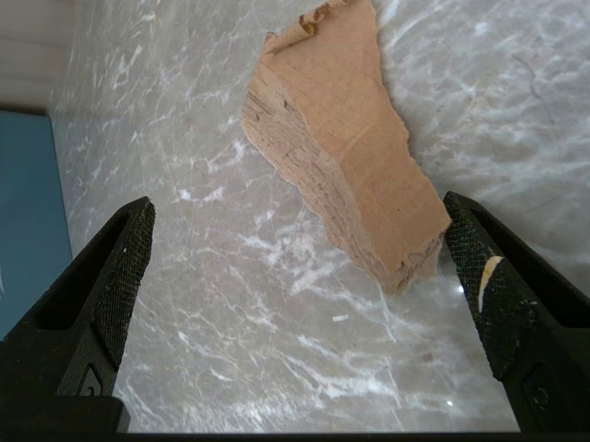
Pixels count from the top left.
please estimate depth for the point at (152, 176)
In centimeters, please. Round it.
approximately 29 cm
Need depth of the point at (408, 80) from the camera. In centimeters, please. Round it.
approximately 14 cm
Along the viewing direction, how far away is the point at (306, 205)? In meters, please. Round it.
approximately 0.18 m
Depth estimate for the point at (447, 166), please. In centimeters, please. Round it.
approximately 13 cm
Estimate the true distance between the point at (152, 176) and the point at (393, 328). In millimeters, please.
approximately 215 mm
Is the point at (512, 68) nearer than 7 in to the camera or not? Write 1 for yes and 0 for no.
1
